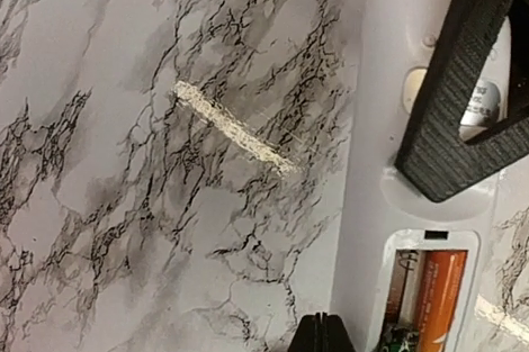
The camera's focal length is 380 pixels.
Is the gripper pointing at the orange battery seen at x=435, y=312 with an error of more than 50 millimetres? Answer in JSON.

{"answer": false}

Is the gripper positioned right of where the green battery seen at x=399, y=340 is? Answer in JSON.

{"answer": false}

